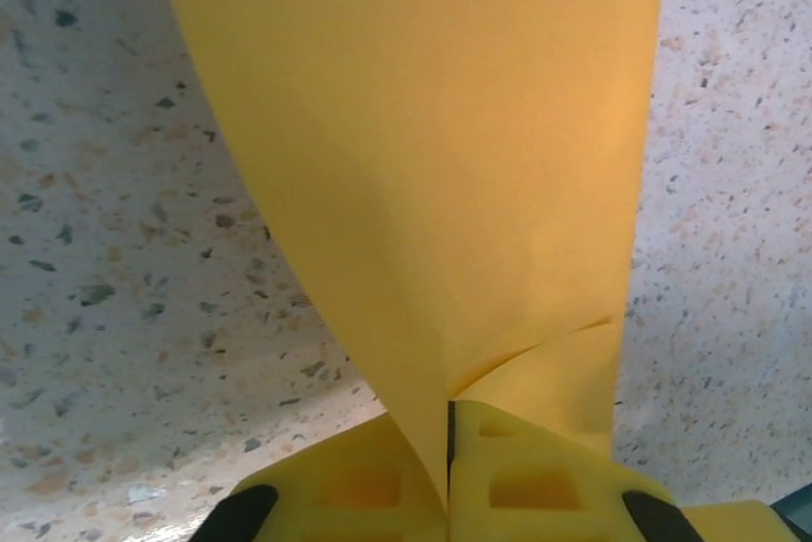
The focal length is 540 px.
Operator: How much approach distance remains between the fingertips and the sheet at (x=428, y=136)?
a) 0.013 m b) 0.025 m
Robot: b
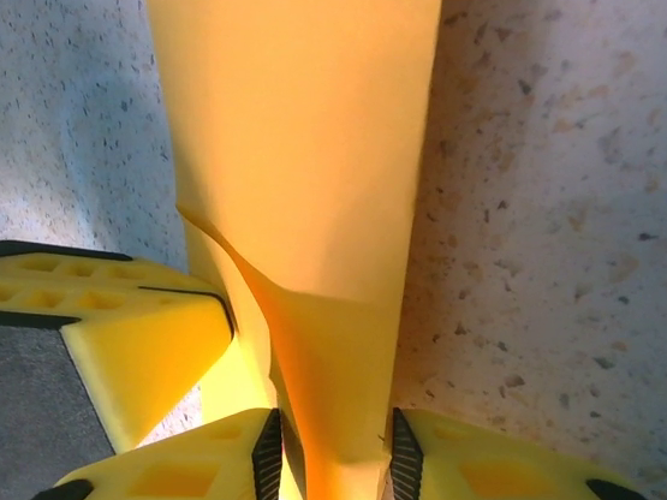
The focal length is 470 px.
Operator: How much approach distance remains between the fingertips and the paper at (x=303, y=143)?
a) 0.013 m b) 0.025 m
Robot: b
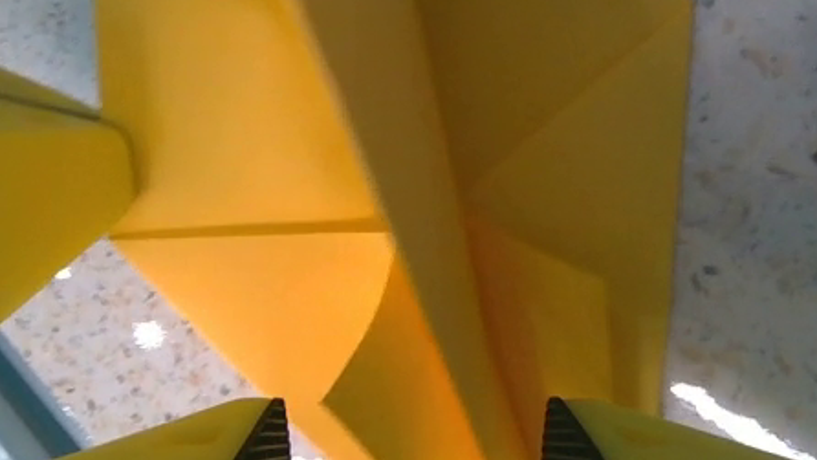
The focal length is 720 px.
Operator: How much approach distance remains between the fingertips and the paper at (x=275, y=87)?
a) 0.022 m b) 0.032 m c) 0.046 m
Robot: c
